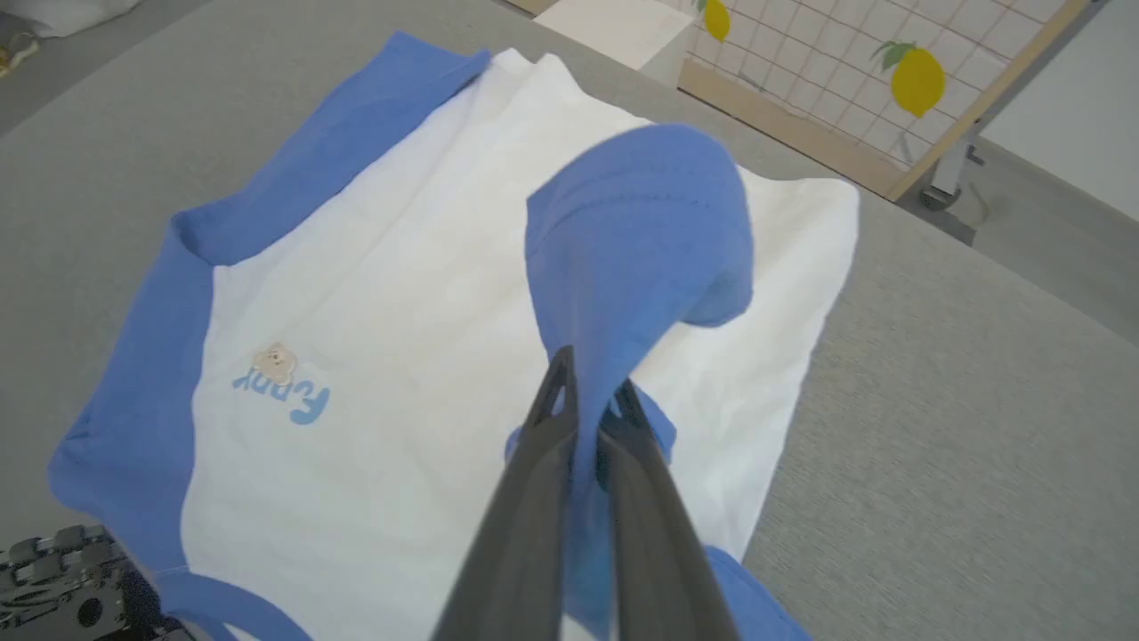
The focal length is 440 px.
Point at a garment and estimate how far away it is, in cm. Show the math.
Pixel: (400, 294)
Edge pixels: (129, 315), (798, 395)
Size in pixels = √((798 - 129)² + (395 - 315)²) = 674 px
Actual size ≈ 39.7 cm
Depth = focal length × actual size / size in pixels = 440 × 39.7 / 674 = 25.9 cm
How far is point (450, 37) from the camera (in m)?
0.397
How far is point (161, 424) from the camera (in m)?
0.239
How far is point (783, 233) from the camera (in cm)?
28.6
